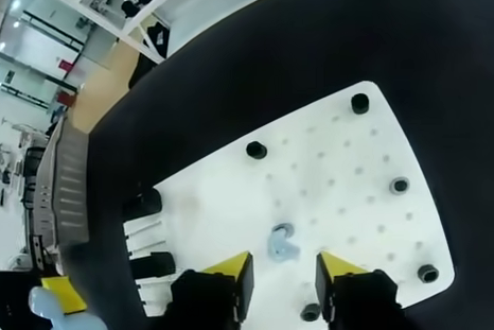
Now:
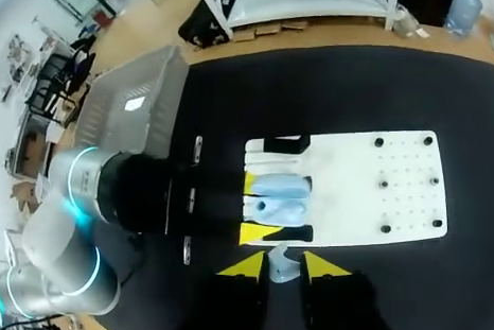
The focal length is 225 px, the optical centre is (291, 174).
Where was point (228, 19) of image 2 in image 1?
[166, 56]
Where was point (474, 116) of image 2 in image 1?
[439, 26]
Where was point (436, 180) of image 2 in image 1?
[401, 178]
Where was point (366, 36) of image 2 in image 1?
hidden
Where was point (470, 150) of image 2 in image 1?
[456, 86]
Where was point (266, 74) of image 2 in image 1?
[133, 112]
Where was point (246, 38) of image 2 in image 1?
hidden
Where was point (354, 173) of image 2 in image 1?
[231, 218]
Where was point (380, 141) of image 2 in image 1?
[255, 145]
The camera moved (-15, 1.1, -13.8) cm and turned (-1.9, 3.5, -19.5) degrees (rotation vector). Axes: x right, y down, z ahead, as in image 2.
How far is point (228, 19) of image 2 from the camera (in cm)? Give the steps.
In image 1: (166, 56)
Lens distortion: too large to triangulate
Depth ~ 128.3 cm
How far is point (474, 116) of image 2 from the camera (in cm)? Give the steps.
In image 1: (439, 26)
Lens distortion: too large to triangulate
Depth ~ 28.7 cm
